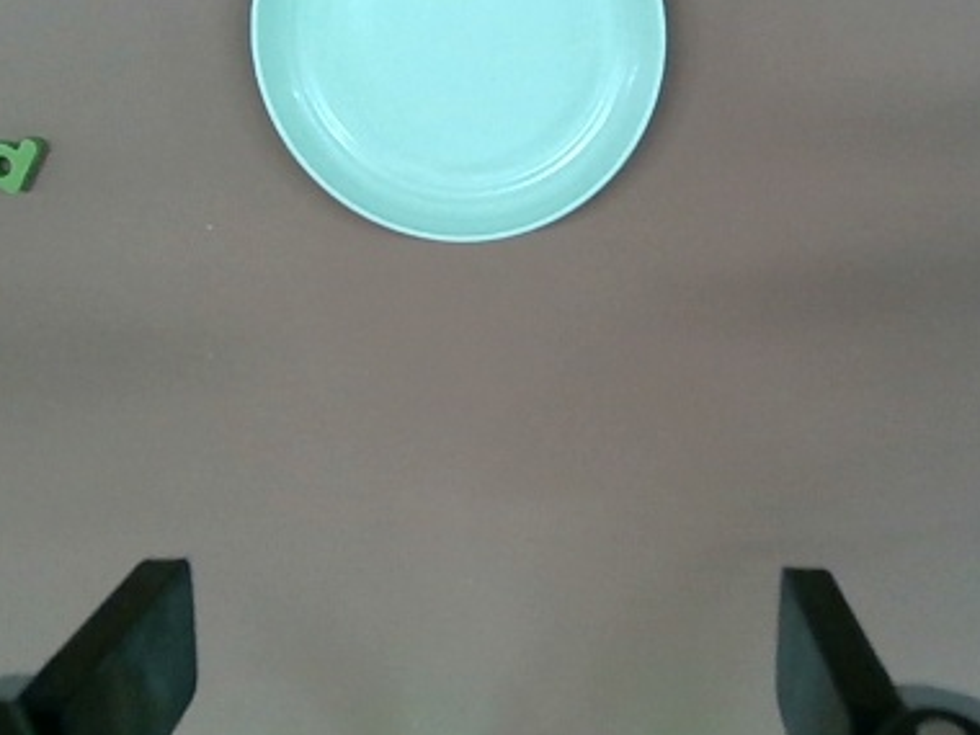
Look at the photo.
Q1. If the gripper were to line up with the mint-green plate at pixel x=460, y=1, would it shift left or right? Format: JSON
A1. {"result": "left"}

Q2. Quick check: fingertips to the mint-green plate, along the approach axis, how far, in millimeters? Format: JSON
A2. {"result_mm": 347}

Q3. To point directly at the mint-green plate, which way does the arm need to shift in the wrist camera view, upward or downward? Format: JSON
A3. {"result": "up"}

